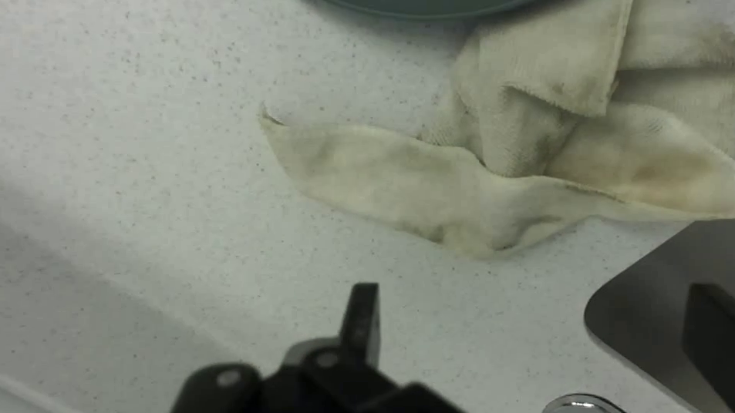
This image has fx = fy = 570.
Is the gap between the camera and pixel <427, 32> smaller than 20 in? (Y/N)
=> Y
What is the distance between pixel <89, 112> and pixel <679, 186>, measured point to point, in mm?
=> 346
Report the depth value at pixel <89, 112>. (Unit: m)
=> 0.367
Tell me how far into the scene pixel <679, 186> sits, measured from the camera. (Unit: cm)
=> 28.3
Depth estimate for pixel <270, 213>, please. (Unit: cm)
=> 38.0
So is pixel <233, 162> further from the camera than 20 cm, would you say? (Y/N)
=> Y
